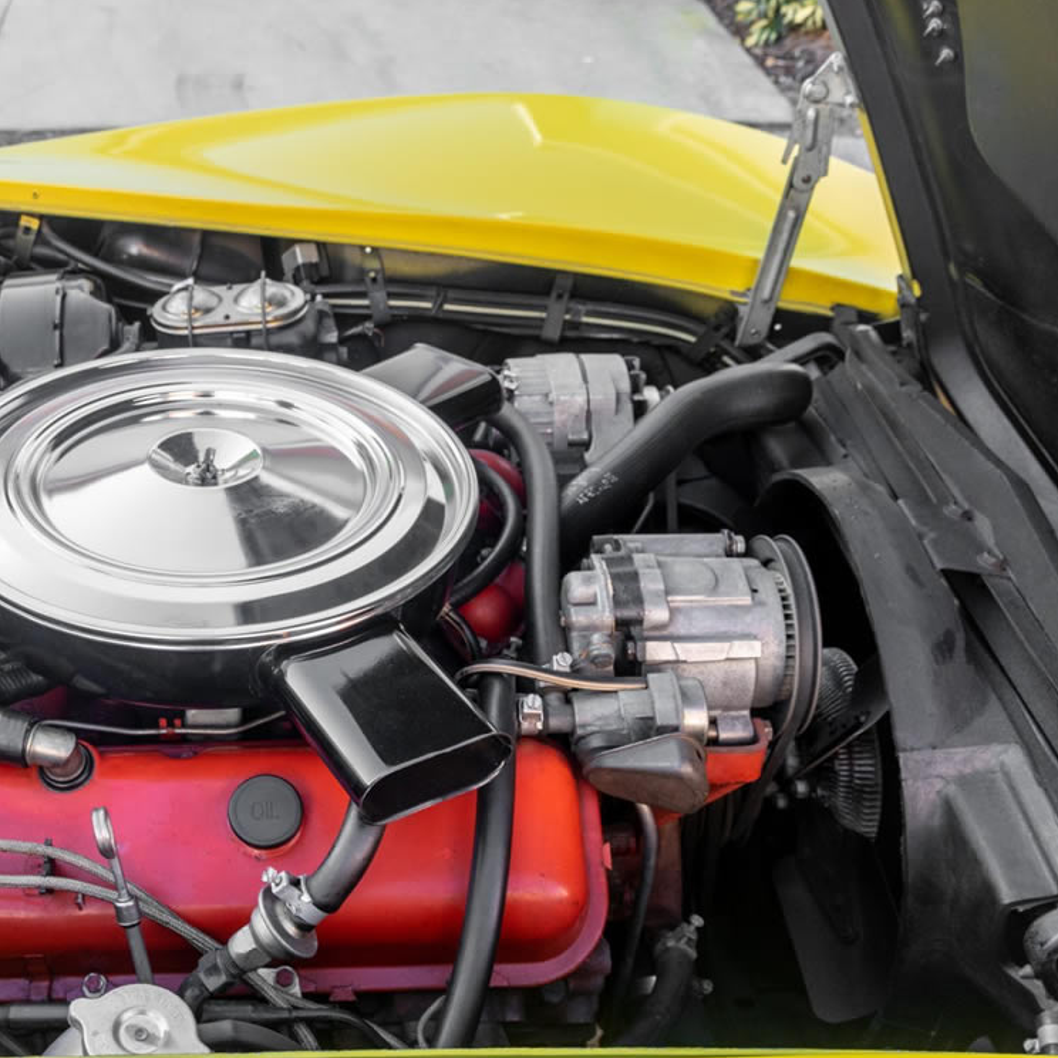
From the camera's viewpoint, the farther of the chrome air cleaner lid located at column 196, row 506 and the hood prop rod located at column 797, row 189 is the hood prop rod.
